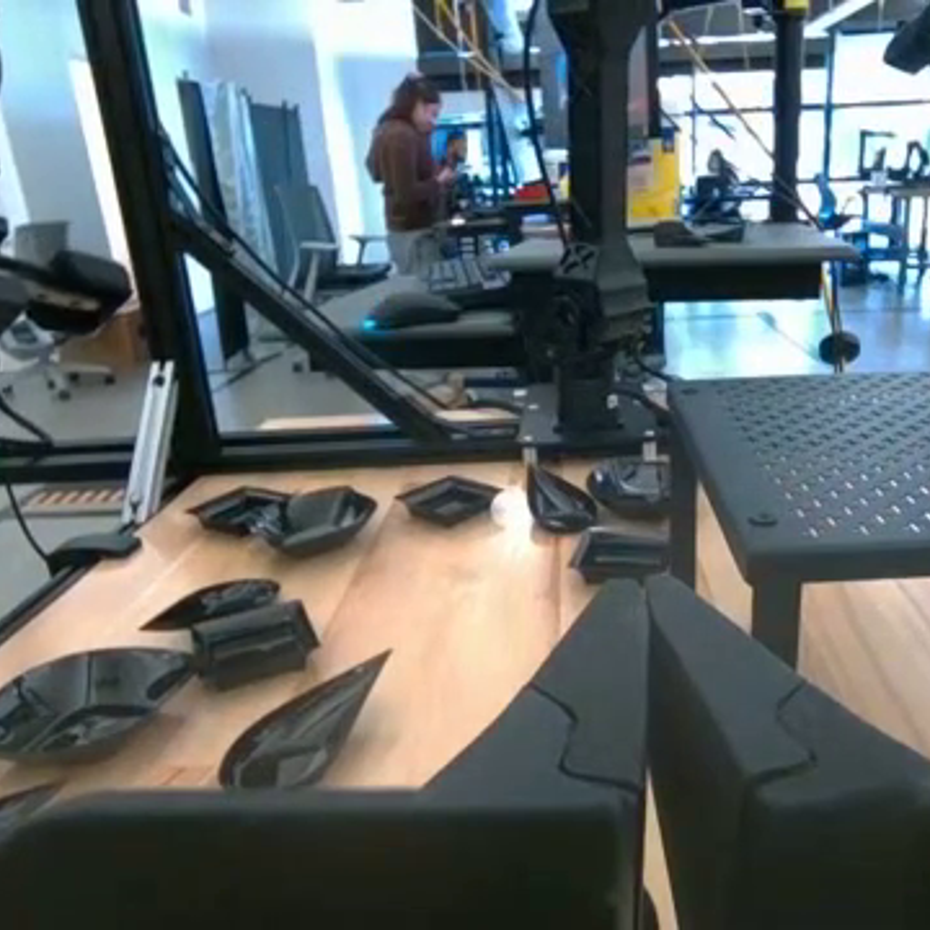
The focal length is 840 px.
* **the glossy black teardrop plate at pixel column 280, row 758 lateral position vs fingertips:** left: 13.5 centimetres
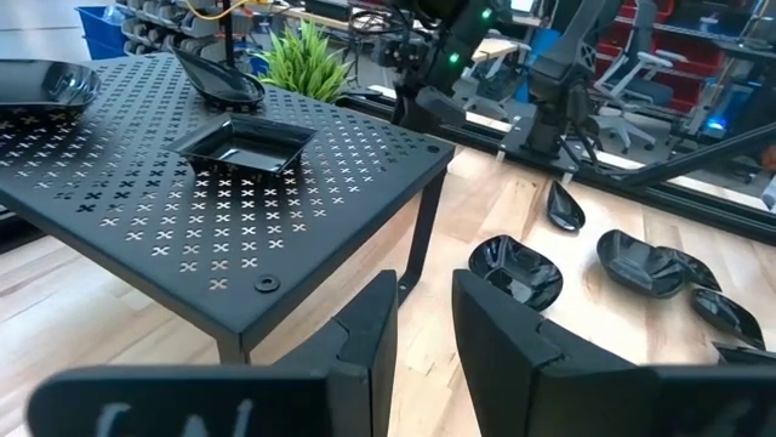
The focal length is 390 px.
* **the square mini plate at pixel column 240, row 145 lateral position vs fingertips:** left: 10.3 centimetres
